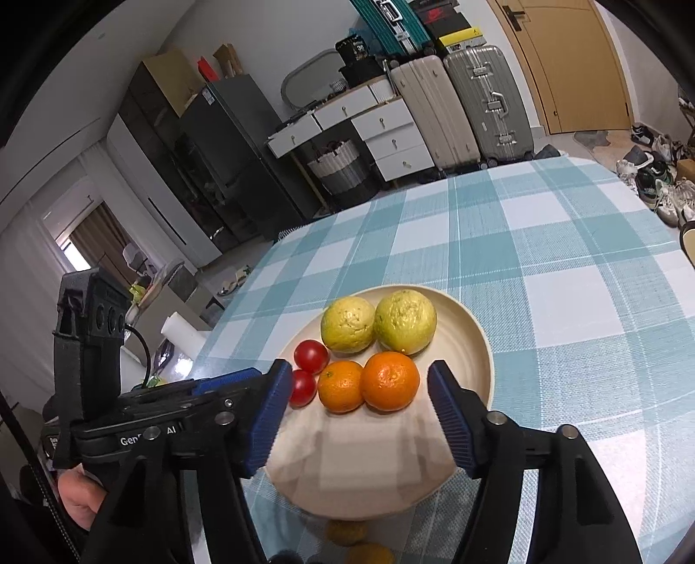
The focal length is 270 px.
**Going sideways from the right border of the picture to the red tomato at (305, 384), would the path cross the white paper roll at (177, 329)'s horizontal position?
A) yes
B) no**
B) no

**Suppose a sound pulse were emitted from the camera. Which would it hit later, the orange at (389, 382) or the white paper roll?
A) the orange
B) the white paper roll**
B) the white paper roll

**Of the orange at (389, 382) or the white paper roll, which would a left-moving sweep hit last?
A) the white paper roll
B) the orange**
A) the white paper roll

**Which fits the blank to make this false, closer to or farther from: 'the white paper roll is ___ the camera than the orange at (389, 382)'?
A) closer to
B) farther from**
A) closer to

